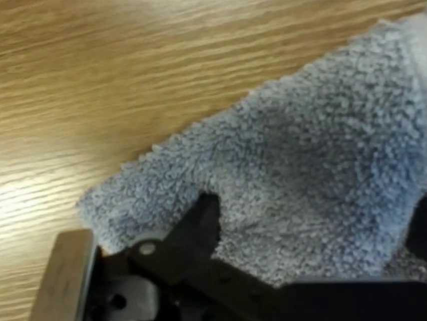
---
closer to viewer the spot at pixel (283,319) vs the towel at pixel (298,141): spot at pixel (283,319)
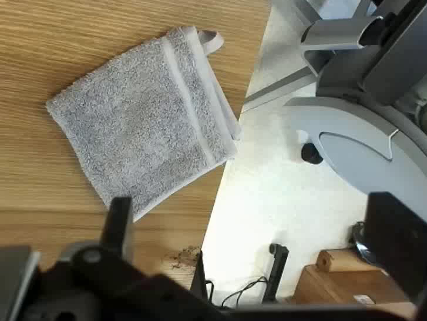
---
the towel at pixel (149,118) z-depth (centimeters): 45.9
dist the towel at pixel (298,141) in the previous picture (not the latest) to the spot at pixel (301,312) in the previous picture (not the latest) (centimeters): 7.7
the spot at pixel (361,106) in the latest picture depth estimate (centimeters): 65.9
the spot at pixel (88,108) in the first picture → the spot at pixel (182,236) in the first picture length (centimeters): 7.5
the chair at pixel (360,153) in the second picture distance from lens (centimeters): 69.5
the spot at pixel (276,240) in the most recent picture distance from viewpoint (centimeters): 147.9
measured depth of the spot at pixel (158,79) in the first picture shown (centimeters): 15.0
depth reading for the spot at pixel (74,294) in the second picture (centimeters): 10.8
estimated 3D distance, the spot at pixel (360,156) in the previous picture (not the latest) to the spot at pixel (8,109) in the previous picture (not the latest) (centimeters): 14.7
